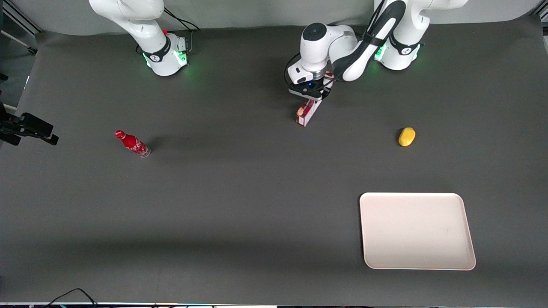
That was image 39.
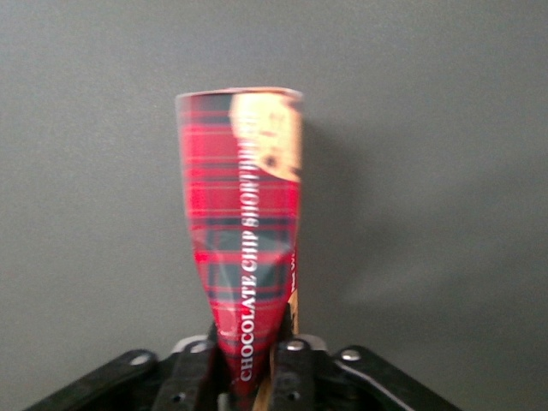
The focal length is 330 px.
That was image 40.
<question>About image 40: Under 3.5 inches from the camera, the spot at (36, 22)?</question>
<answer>Nope</answer>
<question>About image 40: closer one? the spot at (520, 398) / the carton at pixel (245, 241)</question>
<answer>That would be the carton at pixel (245, 241).</answer>
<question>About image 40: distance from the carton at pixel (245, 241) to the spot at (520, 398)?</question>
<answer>The distance is about 8.6 inches.</answer>
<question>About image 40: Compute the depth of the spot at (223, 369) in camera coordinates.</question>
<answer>It's about 4.8 inches away.</answer>
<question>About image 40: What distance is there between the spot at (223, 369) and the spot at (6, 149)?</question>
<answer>It's about 8.0 inches.</answer>
